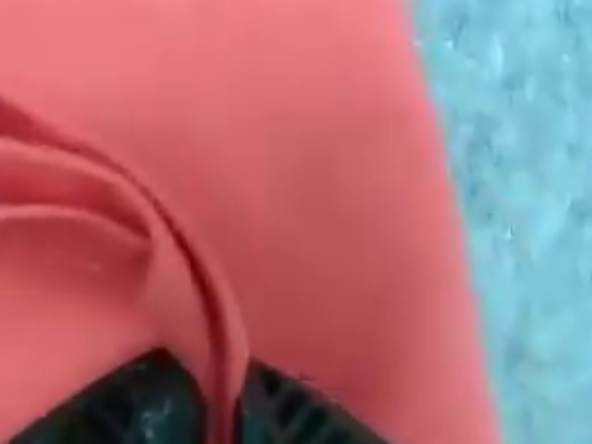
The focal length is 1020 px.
Question: Depth to the spot at <534, 35>, please. Say it as you would aloud.
Answer: nine inches

Question: Looking at this photo, what's the depth of the spot at <37, 211>? Say it as you would aloud.
Answer: six inches

Question: does the spot at <445, 32> exceed 20 inches in distance from the camera
Answer: no

Question: How far is the spot at <565, 87> from where the picture was taken? Say it as you would aloud.
Answer: nine inches

Question: How far is the spot at <475, 46> from where the picture was taken? Say it as you would aloud.
Answer: eight inches

